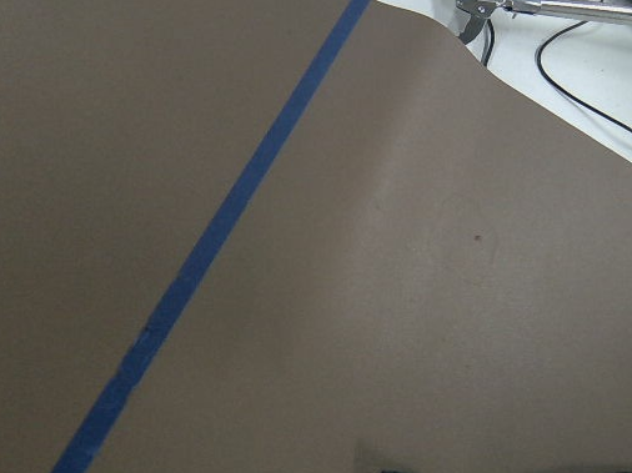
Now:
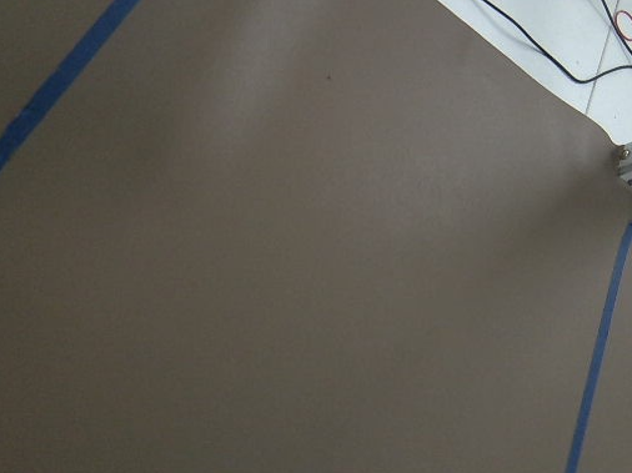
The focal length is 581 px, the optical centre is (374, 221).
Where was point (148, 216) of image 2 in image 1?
[292, 450]
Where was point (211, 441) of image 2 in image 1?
out of view
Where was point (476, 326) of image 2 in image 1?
out of view
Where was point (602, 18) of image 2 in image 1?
out of view
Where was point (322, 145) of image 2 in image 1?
[481, 321]
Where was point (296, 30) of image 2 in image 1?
[434, 185]
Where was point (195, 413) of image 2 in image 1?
out of view
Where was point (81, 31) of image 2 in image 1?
[202, 222]
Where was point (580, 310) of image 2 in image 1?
out of view
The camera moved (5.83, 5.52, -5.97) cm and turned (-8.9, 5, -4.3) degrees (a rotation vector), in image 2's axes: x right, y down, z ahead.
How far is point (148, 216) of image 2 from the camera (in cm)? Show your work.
In image 1: (292, 450)
Lens distortion: small
With the camera's turn undone = (292, 450) rotated by (8.9, -5, 4.3) degrees = (231, 346)
Parallax in y = 346 - 216 = 130 px
Pixels from centre = 346 - 221 = 125 px
Depth = (focal length × move down - pixels from centre × move ahead) / parallax = (581 × 5.52 - 125 × (-5.97)) / 130 = (3207.12 - (-746.25)) / 130 = 3953.37 / 130 = 30.4 cm
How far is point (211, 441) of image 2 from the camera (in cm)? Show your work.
In image 1: out of view, so can't triangulate
Depth by eye ≈ 29.5 cm
